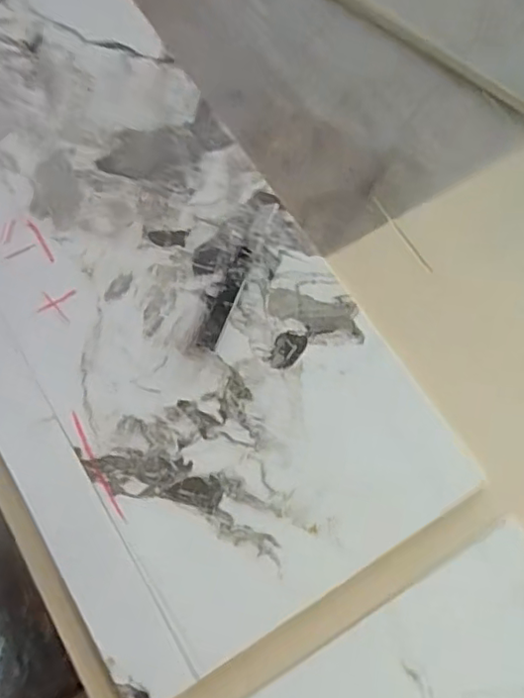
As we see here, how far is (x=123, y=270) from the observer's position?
0.626 metres

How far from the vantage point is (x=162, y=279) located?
0.632 m

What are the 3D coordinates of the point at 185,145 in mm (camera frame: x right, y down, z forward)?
(-89, -235, 694)

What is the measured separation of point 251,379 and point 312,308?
4.00 inches

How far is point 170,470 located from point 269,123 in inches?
16.71

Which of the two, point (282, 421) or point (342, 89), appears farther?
point (342, 89)

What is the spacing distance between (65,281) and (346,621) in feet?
1.413

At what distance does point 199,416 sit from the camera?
586 millimetres

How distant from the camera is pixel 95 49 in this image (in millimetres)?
731

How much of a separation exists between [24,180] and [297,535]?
0.479 metres

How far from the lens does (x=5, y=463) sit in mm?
561

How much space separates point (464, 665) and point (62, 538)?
0.370 m

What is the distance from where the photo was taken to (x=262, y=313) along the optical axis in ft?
2.049

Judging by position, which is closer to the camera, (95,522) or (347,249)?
(95,522)

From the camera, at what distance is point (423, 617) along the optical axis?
543 millimetres

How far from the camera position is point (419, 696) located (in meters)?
0.527

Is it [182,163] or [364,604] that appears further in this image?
[182,163]

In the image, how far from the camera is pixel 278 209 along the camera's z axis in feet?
2.185

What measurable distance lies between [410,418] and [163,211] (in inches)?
13.33

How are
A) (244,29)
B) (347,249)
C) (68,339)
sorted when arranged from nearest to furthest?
(68,339)
(347,249)
(244,29)

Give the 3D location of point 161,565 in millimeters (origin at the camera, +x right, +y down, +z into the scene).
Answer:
(-91, 196, 540)

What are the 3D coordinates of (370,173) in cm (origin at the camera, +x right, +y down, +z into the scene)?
(12.5, -20.4, 71.4)

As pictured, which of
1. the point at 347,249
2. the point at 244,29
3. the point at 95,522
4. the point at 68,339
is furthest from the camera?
the point at 244,29
